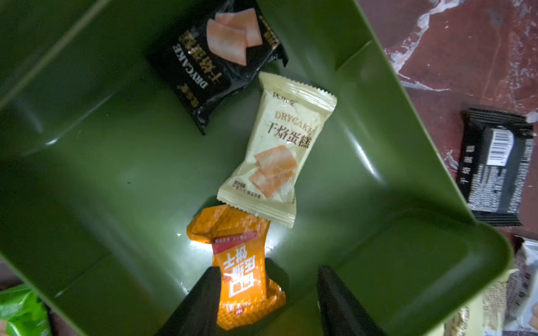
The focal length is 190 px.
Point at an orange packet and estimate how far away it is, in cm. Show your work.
Position in the image: (223, 226)
Opposite edges: (220, 205), (259, 319)
Span in pixels = sqrt((259 - 220)**2 + (319 - 205)**2) = 120 px
Physical span ~ 7.9 cm
Depth = focal length * physical span / span in pixels = 190 * 7.9 / 120 = 12.5 cm
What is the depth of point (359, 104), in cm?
12.2
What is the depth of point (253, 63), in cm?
11.2
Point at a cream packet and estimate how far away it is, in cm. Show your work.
Position in the image: (296, 109)
Opposite edges: (254, 214), (299, 83)
Span in pixels = sqrt((299 - 254)**2 + (214 - 83)**2) = 139 px
Physical span ~ 8.3 cm
Depth = focal length * physical span / span in pixels = 190 * 8.3 / 139 = 11.3 cm
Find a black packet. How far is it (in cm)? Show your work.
Position in the image: (204, 78)
Opposite edges: (174, 91), (267, 23)
Span in pixels = sqrt((267 - 174)**2 + (91 - 23)**2) = 115 px
Physical span ~ 6.6 cm
Depth = focal length * physical span / span in pixels = 190 * 6.6 / 115 = 10.9 cm
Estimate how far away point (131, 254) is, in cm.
13.3
